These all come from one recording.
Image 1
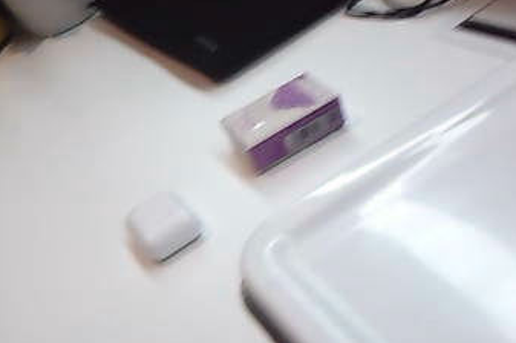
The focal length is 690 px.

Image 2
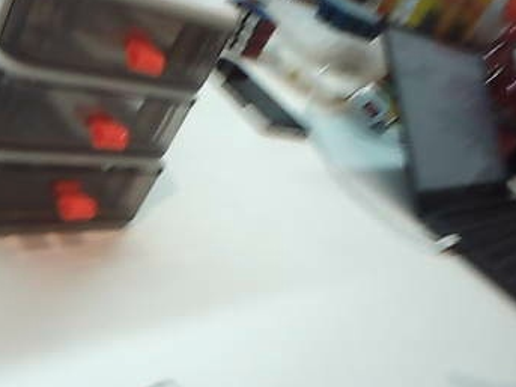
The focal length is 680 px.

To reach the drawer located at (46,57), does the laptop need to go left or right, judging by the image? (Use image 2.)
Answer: left
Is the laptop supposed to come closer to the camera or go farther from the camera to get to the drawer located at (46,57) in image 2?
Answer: closer
